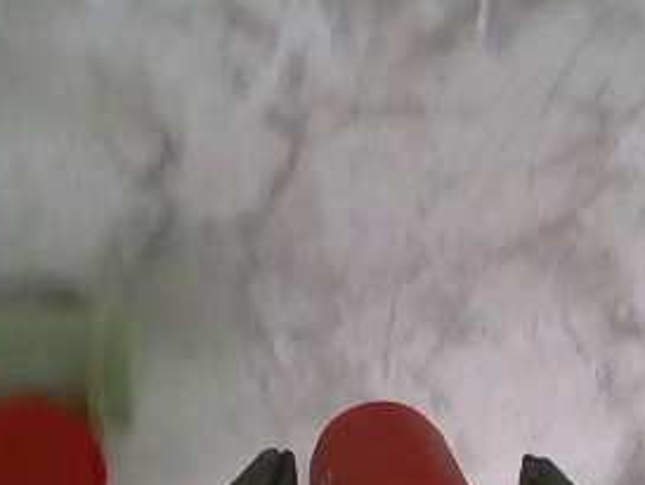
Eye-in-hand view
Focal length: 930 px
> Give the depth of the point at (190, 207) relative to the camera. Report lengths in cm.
Around 26.5 centimetres
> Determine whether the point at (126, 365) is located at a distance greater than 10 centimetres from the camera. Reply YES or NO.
YES
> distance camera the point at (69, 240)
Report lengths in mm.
Around 255 millimetres
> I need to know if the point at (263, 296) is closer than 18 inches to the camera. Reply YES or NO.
YES
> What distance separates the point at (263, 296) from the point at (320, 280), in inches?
Around 0.7 inches
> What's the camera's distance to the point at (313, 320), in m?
Around 0.266 metres
